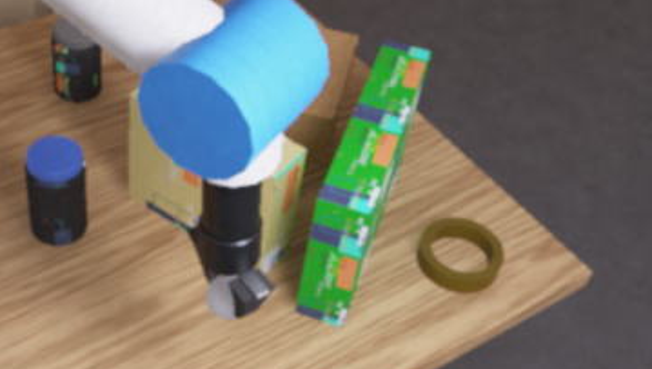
real distance point 493,249 to point 647,142 ... 1.51 m
point 493,249 z distance from camera ... 1.32 m
distant one of the box near 360,184, point 647,142 ... point 647,142
Euclidean the box near 360,184–the jar near 57,191 ... 0.34 m
lens-to-jar near 57,191 distance ... 1.18 m
point 280,226 distance from lens ... 1.23 m
